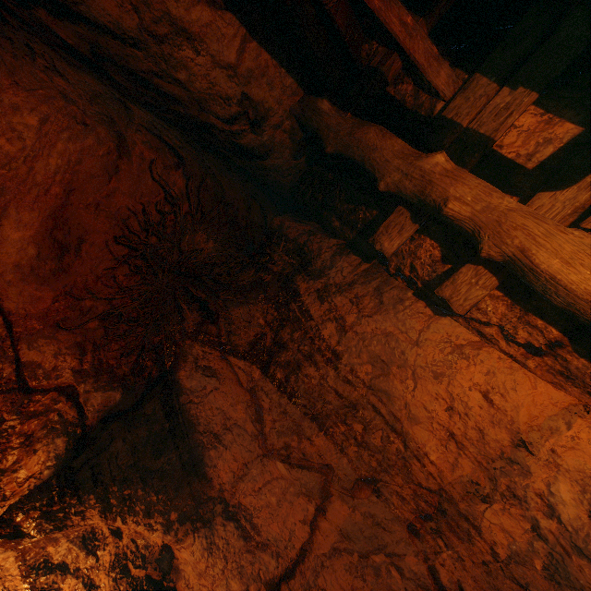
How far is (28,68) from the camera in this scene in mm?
1891

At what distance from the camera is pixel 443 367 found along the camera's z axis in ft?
7.35

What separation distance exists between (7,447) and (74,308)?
1244 millimetres

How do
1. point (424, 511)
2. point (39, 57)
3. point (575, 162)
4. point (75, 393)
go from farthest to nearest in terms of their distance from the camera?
point (75, 393)
point (424, 511)
point (39, 57)
point (575, 162)

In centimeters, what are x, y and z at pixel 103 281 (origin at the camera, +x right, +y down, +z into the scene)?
(-165, -12, 254)

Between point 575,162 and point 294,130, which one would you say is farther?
point 294,130

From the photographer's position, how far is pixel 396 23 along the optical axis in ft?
7.19

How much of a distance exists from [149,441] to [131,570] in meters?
1.32

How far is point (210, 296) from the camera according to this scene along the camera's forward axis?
2.74 metres

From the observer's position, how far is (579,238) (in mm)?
1563

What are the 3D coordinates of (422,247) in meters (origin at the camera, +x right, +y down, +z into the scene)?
(1.07, -0.41, 2.48)

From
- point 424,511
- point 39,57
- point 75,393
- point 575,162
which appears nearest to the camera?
point 575,162

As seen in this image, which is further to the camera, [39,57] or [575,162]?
[39,57]

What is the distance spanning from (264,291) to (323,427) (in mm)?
1519

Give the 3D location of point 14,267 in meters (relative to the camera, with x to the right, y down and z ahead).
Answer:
(-1.96, -0.20, 2.06)

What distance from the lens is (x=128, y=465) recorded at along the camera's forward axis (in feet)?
10.4

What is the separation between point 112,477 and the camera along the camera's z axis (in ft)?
10.0

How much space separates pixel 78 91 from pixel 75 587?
4.61 metres

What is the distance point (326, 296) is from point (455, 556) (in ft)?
7.51

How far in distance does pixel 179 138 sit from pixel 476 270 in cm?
281

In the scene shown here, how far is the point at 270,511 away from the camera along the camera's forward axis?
308 cm

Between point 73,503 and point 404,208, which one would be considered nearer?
point 404,208

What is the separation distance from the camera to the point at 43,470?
2689mm
